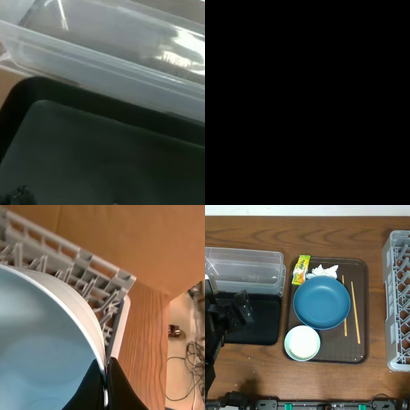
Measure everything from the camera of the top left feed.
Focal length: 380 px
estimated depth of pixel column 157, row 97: 15.9 inches.
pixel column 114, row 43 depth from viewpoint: 19.1 inches.
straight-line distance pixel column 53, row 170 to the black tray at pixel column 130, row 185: 3.1 inches.
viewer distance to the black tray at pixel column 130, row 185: 16.4 inches.
